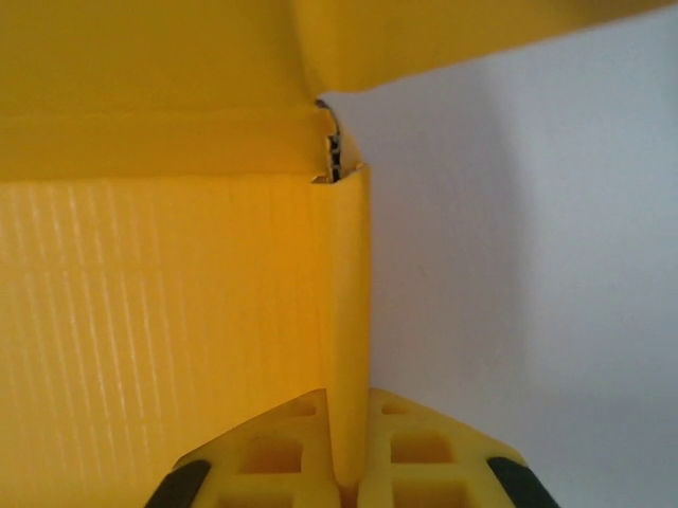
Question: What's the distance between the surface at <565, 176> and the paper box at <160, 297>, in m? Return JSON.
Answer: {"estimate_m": 0.092}

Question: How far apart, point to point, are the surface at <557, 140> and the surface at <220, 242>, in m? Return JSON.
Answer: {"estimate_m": 0.073}

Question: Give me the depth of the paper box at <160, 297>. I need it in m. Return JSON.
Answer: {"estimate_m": 0.099}

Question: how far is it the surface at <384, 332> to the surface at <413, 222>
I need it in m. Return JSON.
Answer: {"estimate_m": 0.025}

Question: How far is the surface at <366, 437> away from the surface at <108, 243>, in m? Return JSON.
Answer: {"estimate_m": 0.073}

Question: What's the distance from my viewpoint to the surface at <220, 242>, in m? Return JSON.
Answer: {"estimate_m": 0.095}

